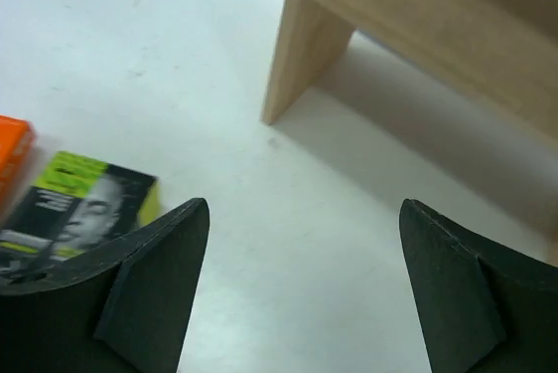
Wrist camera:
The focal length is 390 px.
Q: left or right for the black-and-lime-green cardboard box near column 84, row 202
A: Left
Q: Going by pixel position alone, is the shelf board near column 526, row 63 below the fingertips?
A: No
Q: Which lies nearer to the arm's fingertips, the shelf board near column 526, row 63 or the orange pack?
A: The shelf board
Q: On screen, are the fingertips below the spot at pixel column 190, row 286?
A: No
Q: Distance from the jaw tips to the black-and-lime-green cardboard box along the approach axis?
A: 10.2 cm
